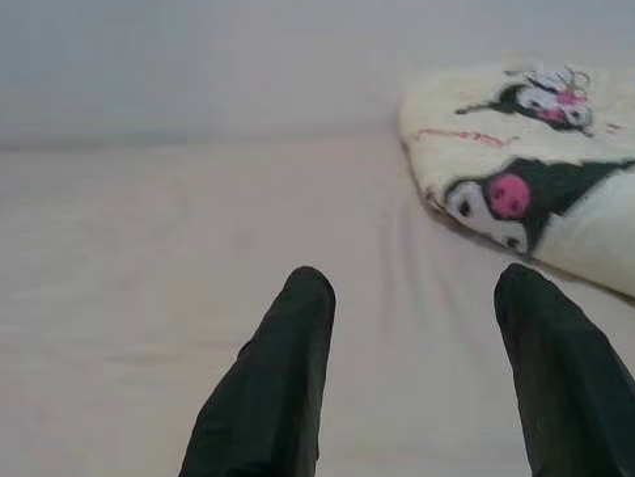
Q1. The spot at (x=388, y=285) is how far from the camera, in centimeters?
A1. 51.4 centimeters.

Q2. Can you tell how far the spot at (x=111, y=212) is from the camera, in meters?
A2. 0.767 meters.

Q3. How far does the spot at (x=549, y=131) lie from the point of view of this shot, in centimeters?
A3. 70.6 centimeters.

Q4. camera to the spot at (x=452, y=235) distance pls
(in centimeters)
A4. 58.0 centimeters.

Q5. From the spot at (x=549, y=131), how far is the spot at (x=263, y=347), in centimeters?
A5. 72.6 centimeters.

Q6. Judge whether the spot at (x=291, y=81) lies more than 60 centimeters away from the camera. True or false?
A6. True.

